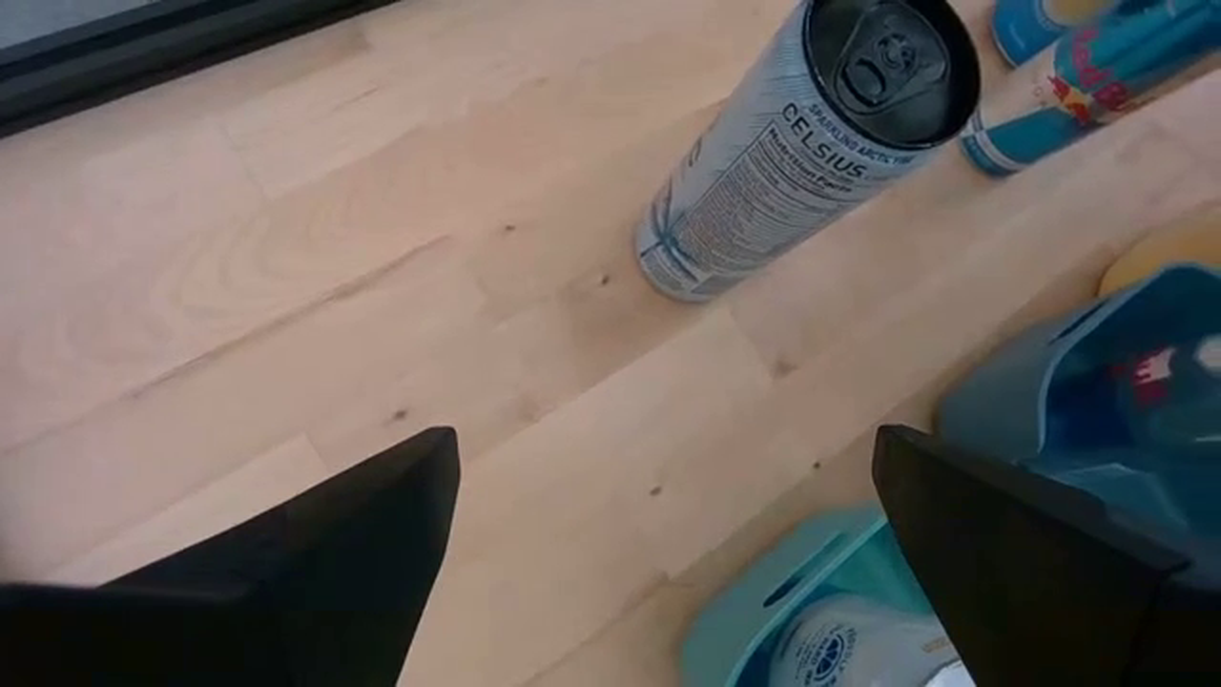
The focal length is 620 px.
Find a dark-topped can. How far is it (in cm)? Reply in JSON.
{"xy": [802, 145], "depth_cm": 17.1}
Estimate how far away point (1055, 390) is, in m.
0.34
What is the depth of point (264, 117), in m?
0.27
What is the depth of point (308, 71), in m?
0.28
